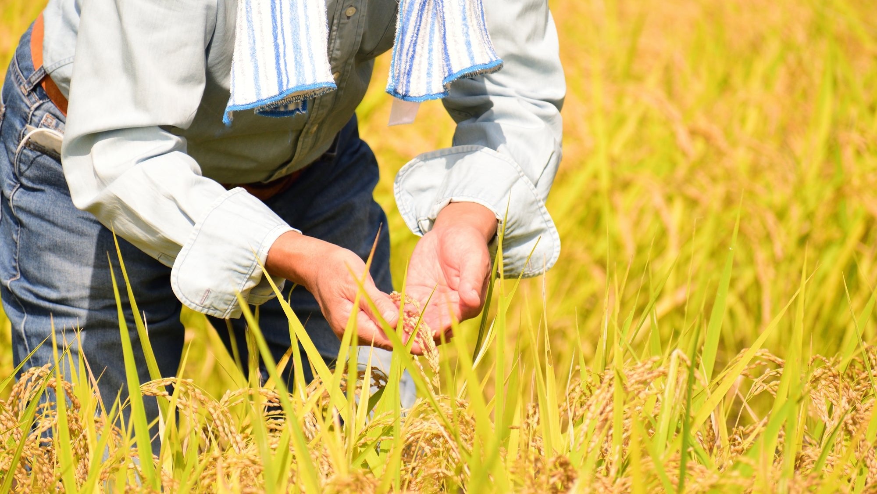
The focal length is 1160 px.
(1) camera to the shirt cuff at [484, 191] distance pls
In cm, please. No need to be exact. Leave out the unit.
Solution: 103
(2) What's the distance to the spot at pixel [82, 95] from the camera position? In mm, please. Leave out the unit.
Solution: 926
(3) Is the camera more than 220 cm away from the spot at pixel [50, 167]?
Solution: No.
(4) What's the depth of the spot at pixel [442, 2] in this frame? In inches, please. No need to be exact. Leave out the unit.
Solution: 41
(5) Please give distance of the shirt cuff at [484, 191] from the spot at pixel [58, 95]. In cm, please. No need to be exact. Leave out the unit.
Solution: 40
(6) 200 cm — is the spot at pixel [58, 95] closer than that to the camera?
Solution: Yes.
